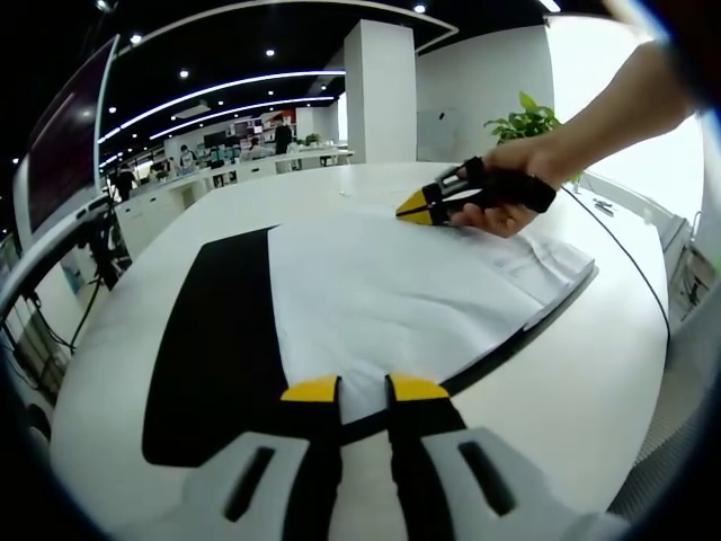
Report the point-to-point distance between the surface at <435, 92> and the surface at <229, 306>. Give it in cm.
About 395.3 centimetres
What's the depth of the surface at <466, 337> in this frame (cm)?
About 13.8 centimetres
The surface at <435, 92> — depth (cm)?
About 275.7 centimetres
Which lies at a shorter distance from the camera: the surface at <229, 306> or the surface at <421, 158>?
The surface at <229, 306>
